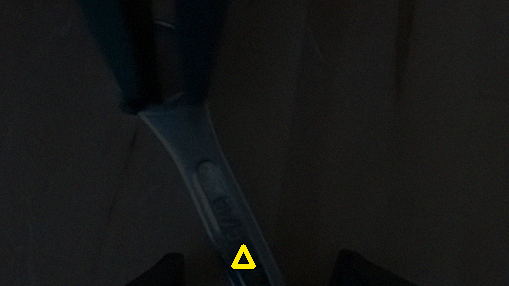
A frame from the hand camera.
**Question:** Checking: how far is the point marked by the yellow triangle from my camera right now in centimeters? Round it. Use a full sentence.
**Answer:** Measured from the camera, the point marked by the yellow triangle is 11cm away.

